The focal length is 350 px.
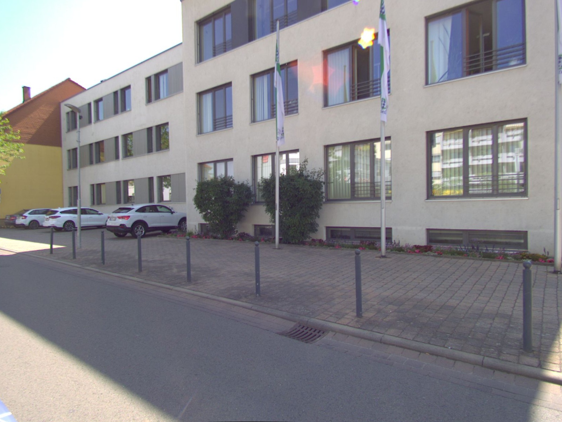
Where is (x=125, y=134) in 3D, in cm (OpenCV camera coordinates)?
(-1128, -535, 2455)

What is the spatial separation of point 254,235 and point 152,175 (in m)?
11.5

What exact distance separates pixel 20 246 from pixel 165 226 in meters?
6.07

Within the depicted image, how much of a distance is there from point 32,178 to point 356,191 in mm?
29505

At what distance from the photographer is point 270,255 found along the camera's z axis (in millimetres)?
10180

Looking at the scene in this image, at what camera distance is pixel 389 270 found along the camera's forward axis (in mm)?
7570

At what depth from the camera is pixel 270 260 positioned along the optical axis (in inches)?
367

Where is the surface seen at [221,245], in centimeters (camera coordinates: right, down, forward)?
(-217, 122, 1253)

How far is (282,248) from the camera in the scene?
11.5 meters

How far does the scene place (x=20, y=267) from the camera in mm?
9005

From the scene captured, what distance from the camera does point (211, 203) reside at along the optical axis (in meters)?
13.1

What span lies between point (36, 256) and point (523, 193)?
1441cm

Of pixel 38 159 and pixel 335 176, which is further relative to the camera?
pixel 38 159

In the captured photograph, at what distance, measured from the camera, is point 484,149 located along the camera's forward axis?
10.2m

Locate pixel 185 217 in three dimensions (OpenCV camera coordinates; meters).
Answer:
(-4.97, 0.32, 17.98)

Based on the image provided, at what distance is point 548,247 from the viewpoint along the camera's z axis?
9052mm

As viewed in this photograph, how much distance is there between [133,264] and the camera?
904 cm

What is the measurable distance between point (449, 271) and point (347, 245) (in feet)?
12.1

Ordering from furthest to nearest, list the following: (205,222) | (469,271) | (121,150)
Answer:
(121,150)
(205,222)
(469,271)

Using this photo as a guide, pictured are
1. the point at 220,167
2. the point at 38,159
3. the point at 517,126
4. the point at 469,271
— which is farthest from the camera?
the point at 38,159

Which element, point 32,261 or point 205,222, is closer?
point 32,261

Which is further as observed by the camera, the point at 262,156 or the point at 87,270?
the point at 262,156

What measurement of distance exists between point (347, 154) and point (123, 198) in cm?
1872
